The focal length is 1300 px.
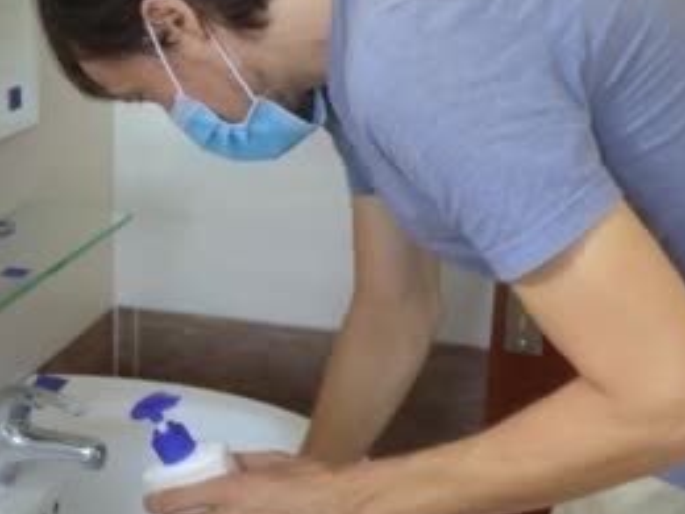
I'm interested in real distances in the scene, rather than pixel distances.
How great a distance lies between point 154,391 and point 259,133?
1.83 ft

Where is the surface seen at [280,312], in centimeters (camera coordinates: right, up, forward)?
(-8, -7, 164)

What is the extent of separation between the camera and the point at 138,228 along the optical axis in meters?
1.66

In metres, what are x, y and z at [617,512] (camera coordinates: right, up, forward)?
(0.24, -0.22, 1.12)

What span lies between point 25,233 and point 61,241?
40 mm

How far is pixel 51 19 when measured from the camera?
894 mm

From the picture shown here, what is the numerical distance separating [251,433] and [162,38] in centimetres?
63

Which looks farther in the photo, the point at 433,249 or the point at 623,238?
the point at 433,249

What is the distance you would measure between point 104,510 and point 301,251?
41 cm

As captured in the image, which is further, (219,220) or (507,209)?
(219,220)

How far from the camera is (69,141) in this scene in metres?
1.52

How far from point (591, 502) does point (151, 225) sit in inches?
28.9

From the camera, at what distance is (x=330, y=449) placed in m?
1.26

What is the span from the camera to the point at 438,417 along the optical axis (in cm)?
160

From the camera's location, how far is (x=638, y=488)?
3.58ft

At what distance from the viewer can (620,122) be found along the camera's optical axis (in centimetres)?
83

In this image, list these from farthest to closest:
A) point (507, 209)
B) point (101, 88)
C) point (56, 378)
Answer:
point (56, 378) > point (101, 88) > point (507, 209)

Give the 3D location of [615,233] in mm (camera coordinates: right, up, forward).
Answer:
(155, 14, 739)

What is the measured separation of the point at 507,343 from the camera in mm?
1533

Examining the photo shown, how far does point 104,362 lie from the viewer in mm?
1665

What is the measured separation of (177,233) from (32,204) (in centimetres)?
24

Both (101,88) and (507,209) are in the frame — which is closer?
(507,209)

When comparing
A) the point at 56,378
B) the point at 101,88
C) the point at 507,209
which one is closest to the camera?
the point at 507,209
